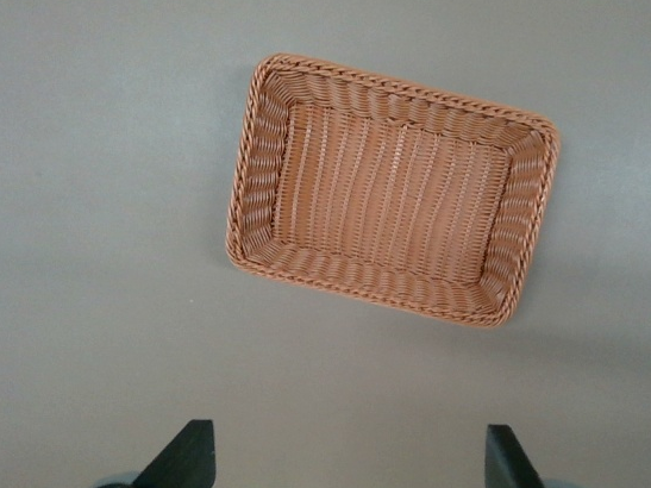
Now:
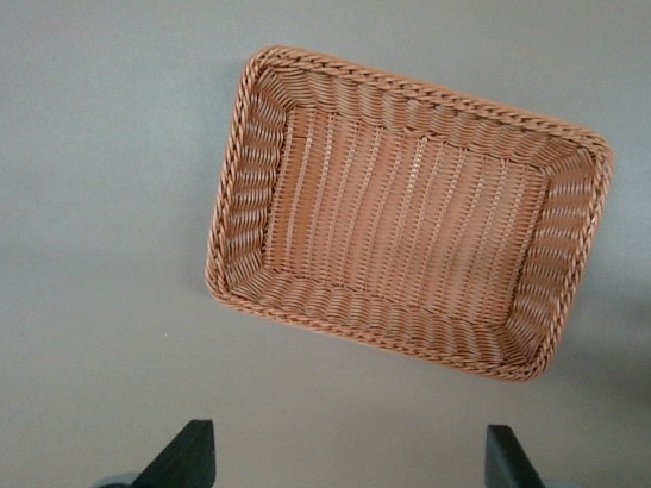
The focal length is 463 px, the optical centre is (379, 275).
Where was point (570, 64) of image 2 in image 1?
[526, 60]
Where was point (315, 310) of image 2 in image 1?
[318, 272]
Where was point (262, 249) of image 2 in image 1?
[271, 224]
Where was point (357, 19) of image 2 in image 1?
[345, 28]
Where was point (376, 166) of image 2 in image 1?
[365, 151]
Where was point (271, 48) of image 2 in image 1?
[275, 55]
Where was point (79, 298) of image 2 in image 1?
[117, 270]
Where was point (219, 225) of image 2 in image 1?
[236, 203]
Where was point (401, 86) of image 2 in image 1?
[382, 83]
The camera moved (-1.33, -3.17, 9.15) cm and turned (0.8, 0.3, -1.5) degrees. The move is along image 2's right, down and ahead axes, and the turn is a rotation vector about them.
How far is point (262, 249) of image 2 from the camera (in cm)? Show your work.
Same point in image 1: (271, 224)
Lens distortion: small
Corrected for the turn = (271, 224) rotated by (-0.8, -0.3, 1.5) degrees = (270, 228)
Shift in y = 228 - 249 = -21 px
Pixels from centre = 228 - 275 = -47 px
Depth = (focal length * move down - pixels from centre * move ahead) / shift = (463 * (-3.17) - (-47) * 9.15) / (-21) = (-1467.71 - (-430.05)) / (-21) = -1037.66 / (-21) = 49.4 cm
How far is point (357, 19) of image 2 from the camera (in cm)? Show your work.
Same point in image 1: (345, 28)
Lens distortion: small
Corrected for the turn = (345, 28) rotated by (-0.8, -0.3, 1.5) degrees = (349, 35)
Shift in y = 35 - 19 = 16 px
Pixels from centre = 35 - 275 = -240 px
Depth = (focal length * move down - pixels from centre * move ahead) / shift = (463 * (-3.17) - (-240) * 9.15) / 16 = (-1467.71 - (-2196)) / 16 = 728.29 / 16 = 45.5 cm
